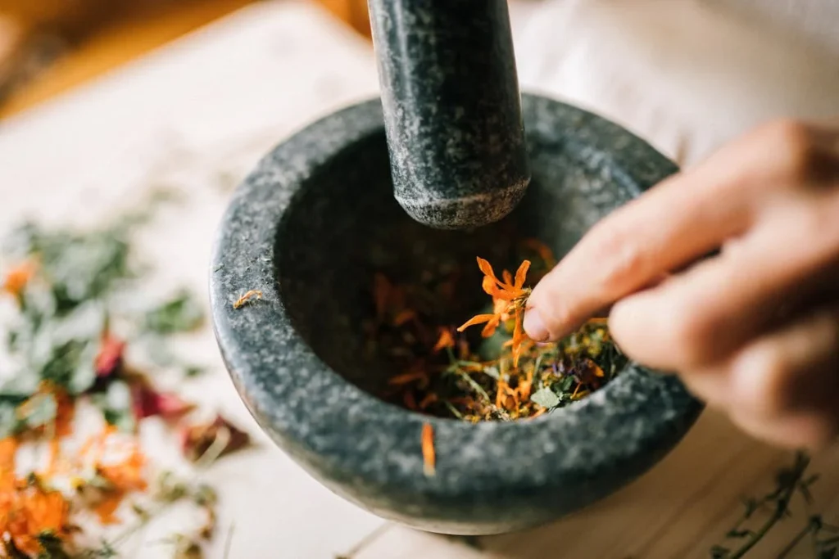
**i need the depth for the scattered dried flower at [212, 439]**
355 mm

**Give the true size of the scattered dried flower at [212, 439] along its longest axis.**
21 mm

